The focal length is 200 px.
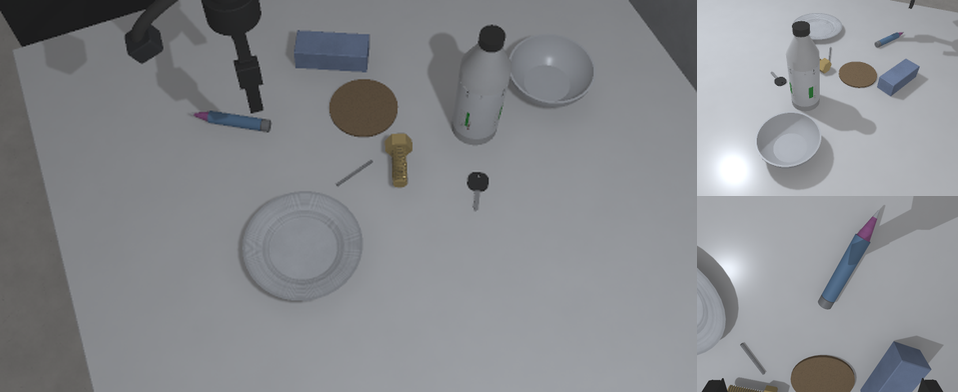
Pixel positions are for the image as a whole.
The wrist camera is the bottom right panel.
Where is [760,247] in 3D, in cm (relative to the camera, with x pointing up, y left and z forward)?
(4.8, 7.0, 20.5)

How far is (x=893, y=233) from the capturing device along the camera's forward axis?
198mm

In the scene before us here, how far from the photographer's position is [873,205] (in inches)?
7.34

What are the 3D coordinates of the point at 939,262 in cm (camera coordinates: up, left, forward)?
(3.4, -12.0, 21.1)

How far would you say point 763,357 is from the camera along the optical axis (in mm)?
273

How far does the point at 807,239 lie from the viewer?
0.20 metres

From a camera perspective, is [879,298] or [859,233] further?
[879,298]

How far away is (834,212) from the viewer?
0.19 metres

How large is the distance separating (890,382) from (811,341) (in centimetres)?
11.1

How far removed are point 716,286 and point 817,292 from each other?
0.12m

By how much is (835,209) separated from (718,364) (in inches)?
10.26

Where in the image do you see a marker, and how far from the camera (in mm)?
[848, 264], 195 mm

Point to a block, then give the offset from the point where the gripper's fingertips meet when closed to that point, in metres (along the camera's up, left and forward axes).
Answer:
[898,370], offset (-0.038, -0.087, 0.122)

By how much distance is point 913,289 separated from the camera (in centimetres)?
22.5

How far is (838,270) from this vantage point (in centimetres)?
20.1

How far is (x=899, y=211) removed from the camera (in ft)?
0.62

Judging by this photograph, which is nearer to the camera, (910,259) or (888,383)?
(910,259)

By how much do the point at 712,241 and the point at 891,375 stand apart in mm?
252

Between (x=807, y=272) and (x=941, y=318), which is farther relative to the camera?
(x=941, y=318)

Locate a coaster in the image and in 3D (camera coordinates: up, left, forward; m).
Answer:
(822, 375), at (-0.117, 0.007, 0.282)
